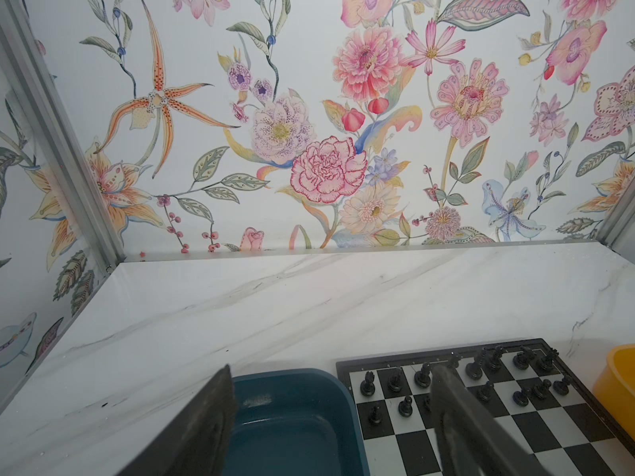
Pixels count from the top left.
<question>From the camera, how far is point (136,339), in mm?</question>
<answer>410</answer>
<question>How far off is point (107,116) from whoever took this picture, in mm?</question>
<answer>460</answer>
<question>I want to know how far point (565,375) is from the camera. I need it in mm.</question>
<answer>342</answer>
<question>i need the depth for point (316,424)
I need it in mm.</question>
<answer>313</answer>
<question>Tell me how far into the scene point (445,381) sits, measured from the camera. I need it in mm.</question>
<answer>82</answer>
<question>Tell me the distance between the camera and point (370,55). I need it in mm.</question>
<answer>448</answer>
<question>How far does point (359,391) lie from the point of view of this shot, in mm?</question>
<answer>328</answer>
